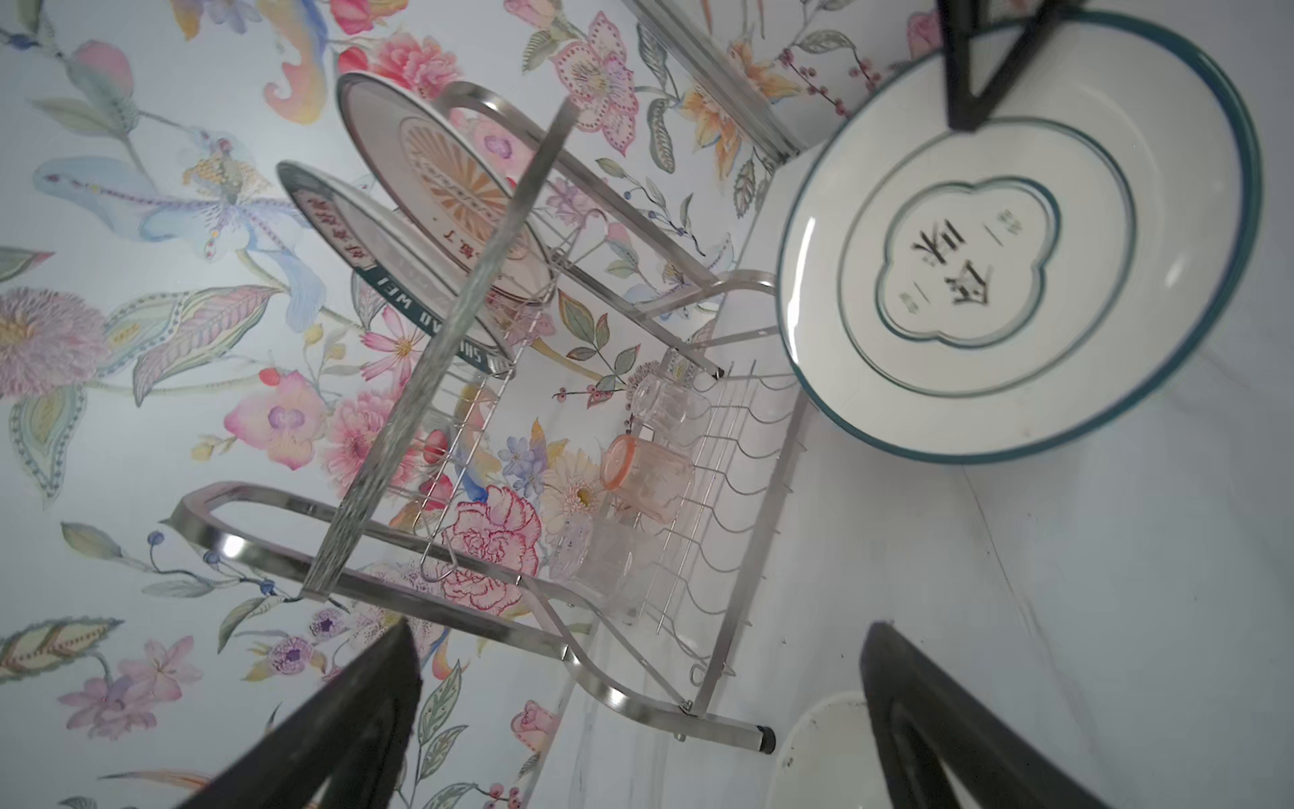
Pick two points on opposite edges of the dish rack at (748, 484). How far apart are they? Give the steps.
Real size ≈ 32.4 cm
Edge pixels: (471, 633), (632, 206)
Apparent size = √((632 − 471)² + (633 − 206)²) = 456 px
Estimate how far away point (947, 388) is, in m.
0.243
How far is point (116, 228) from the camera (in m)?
0.438
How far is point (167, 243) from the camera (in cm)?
45.5
